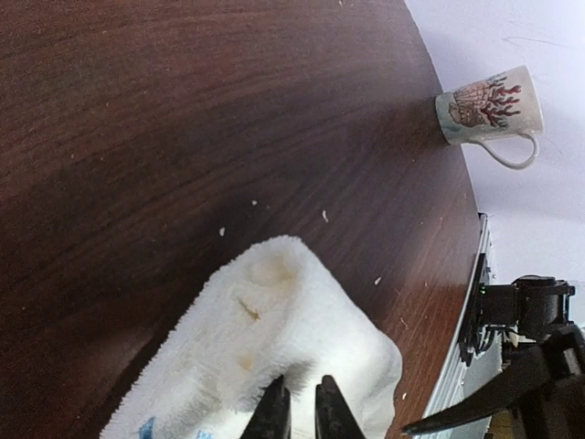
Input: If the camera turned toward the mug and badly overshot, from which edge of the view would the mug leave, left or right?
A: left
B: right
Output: A
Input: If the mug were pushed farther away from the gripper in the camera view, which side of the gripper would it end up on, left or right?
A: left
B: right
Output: B
